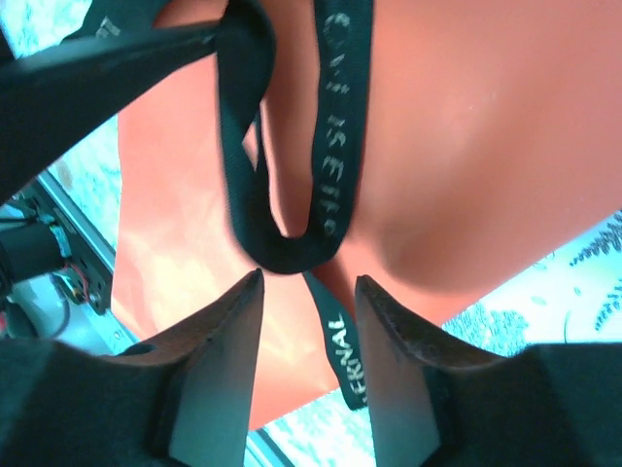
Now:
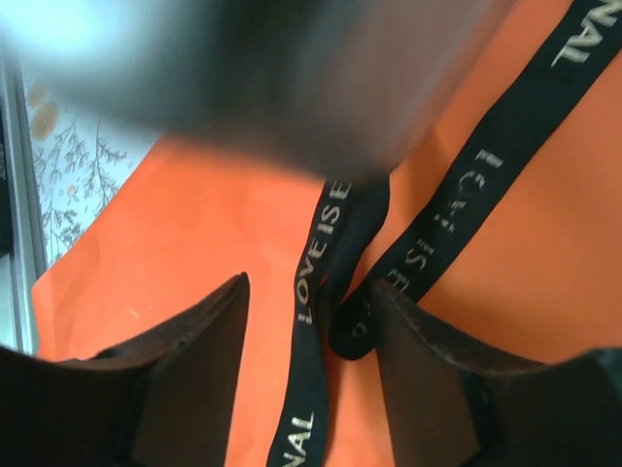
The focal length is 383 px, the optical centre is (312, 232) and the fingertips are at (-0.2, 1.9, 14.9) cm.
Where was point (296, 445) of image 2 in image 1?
[340, 342]
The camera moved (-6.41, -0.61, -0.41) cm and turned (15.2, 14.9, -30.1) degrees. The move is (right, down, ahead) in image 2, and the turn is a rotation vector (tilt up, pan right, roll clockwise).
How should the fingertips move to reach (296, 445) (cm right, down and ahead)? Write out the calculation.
Same point in image 1: (340, 342)
Lens distortion: small
Without the rotation = (340, 342) rotated by (-15.2, -14.9, 30.1) degrees = (142, 437)
Shift in x = 142 − 296 = -154 px
Pixels from centre = 142 − 312 = -170 px
Depth = (focal length × move right − pixels from centre × move ahead) / shift = (383 × (-6.41) − (-170) × (-0.41)) / (-154) = (-2455.03 − 69.7) / (-154) = -2524.73 / (-154) = 16.4 cm
Right of the camera = (x − centre x) × depth / focal length = (296 − 312) × 16.4 / 383 = -0.7 cm
Down from the camera = (y − centre y) × depth / focal length = (445 − 232) × 16.4 / 383 = 9.1 cm
From the fingertips = (right, down, depth) − fingertips = (-0.7, 9.1, 16.4) − (-0.2, 1.9, 14.9) = (-0.5, 7.2, 1.5) cm
Between the fingers? no
